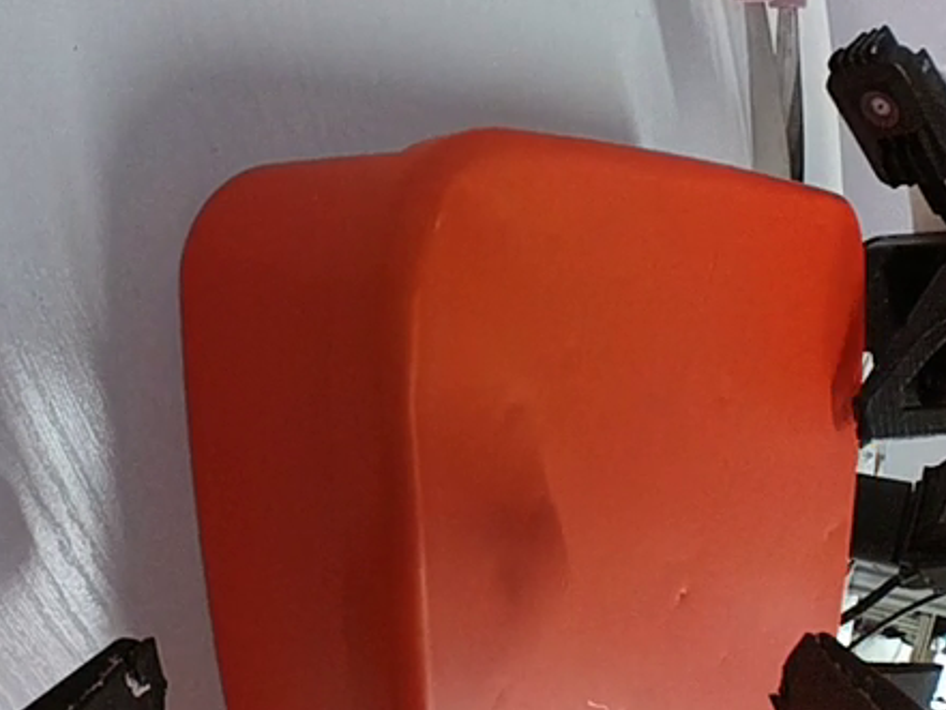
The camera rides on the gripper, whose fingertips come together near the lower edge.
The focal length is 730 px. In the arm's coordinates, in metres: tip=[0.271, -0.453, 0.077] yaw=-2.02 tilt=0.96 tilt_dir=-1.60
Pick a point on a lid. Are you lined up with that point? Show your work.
Lid: pixel (558, 460)
Where the gripper would land if lowered vertically: (461, 688)
Error right in the image ≈ 0.021 m
Error up in the image ≈ 0.031 m
Image right, in the arm's axes = (cos(yaw), sin(yaw)) = (cos(-2.02), sin(-2.02)) = (-0.434, -0.901)
Image up, in the arm's axes = (-sin(yaw), cos(yaw)) = (0.901, -0.434)
Move = error right × image right + error up × image up = 0.021 × (-0.434, -0.901) + 0.031 × (0.901, -0.434) = (0.019, -0.032) m
Target = tip + move = (0.271, -0.453) + (0.019, -0.032) = (0.290, -0.485) m
Distance to move = √(0.019² + (-0.032)²) = 0.037 m
Lined up (within 0.02 m)? 0.037 ≥ 0.02, so no
